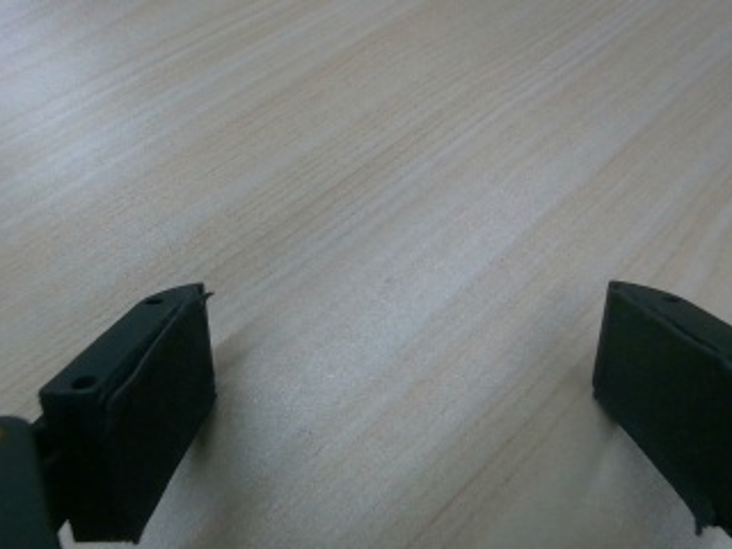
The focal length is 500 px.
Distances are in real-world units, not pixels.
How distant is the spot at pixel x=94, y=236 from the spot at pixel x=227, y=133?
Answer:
around 4.5 centimetres
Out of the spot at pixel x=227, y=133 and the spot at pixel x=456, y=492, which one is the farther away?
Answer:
the spot at pixel x=227, y=133
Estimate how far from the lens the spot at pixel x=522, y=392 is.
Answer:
around 10.6 centimetres
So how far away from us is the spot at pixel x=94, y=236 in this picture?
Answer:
around 12.3 centimetres
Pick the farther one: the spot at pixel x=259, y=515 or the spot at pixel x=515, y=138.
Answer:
the spot at pixel x=515, y=138
